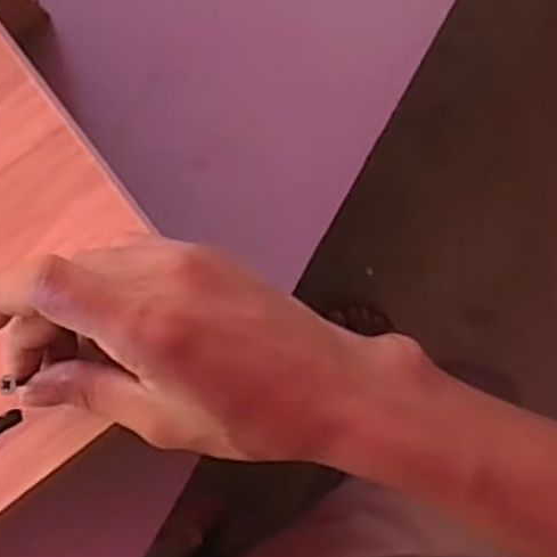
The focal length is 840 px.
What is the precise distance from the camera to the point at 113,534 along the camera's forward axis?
57.2cm

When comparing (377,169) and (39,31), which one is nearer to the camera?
(39,31)

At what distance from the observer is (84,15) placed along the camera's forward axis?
0.559 metres

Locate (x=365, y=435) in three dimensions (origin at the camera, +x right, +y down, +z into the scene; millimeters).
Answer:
(32, 58, 321)

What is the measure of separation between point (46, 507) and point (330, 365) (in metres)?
0.333

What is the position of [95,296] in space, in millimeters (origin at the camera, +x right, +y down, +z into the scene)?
(-63, 6, 288)

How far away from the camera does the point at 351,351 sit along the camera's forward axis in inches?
13.16

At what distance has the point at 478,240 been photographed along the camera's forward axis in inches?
52.74

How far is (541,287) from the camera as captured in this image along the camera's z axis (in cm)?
132.2

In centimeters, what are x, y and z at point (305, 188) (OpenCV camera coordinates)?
(1.8, -5.9, 54.5)

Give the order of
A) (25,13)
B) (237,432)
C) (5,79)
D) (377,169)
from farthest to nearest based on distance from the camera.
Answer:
1. (377,169)
2. (25,13)
3. (5,79)
4. (237,432)

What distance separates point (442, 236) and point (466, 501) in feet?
3.440

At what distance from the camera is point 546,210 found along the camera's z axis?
1311mm

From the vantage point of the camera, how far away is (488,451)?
1.070 feet

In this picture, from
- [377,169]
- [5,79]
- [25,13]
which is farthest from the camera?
[377,169]

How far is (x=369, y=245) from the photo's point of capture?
1.353 metres

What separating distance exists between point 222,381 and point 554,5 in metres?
1.165

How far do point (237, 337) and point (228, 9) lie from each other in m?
0.322

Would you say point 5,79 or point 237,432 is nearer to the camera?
point 237,432

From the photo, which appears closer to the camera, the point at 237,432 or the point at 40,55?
the point at 237,432

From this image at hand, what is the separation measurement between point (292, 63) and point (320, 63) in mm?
19

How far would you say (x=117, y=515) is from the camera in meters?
0.572

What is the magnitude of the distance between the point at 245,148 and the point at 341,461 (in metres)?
0.279
